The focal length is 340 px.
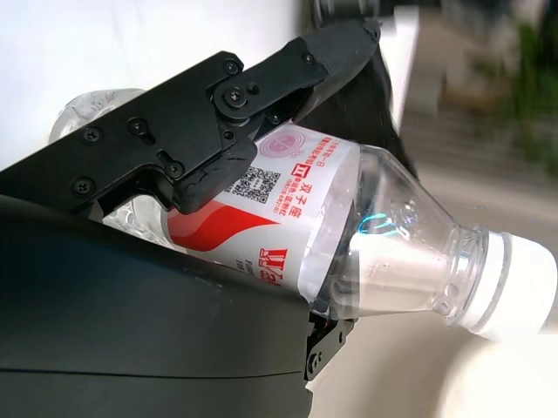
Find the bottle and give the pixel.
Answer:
[350,243]

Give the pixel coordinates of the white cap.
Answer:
[514, 287]

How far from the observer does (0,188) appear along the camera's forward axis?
0.204ft
